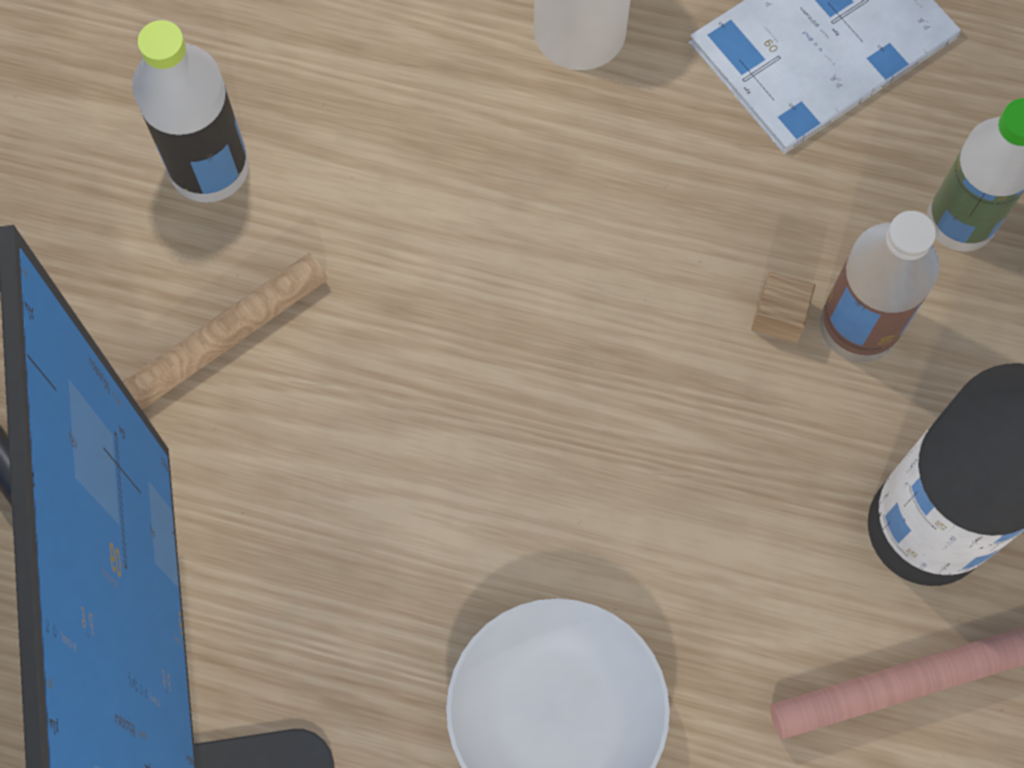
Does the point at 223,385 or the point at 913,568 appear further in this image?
the point at 223,385

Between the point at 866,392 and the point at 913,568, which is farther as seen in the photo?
the point at 866,392

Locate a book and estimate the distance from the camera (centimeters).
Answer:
(817,56), 130.0 centimeters

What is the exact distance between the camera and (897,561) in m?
1.153

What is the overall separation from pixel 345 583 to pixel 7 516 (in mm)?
253

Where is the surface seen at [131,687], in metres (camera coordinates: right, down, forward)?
(-0.206, 0.164, 0.883)

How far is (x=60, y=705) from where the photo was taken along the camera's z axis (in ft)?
2.383

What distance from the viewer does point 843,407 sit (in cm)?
121.7

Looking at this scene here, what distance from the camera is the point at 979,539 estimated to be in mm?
1038

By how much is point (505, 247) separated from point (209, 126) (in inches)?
9.57

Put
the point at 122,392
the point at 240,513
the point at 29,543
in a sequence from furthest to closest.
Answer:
the point at 240,513
the point at 122,392
the point at 29,543

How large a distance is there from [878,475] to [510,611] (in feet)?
0.962

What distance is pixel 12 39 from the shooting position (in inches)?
51.80

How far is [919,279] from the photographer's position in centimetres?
110.4

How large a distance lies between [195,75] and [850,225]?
0.508 metres

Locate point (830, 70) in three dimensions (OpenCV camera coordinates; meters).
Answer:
(0.253, -0.249, 1.296)

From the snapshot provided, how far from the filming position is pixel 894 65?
4.257 ft

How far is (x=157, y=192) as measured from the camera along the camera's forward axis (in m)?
1.272
